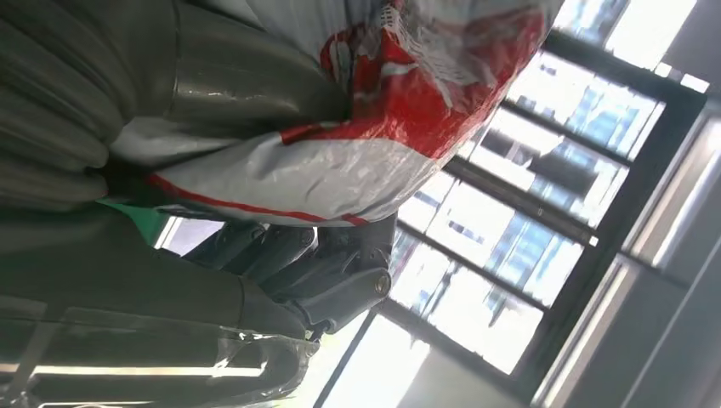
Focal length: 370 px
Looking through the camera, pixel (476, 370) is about 2.7 m away.
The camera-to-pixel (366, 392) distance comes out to 2.9 m.
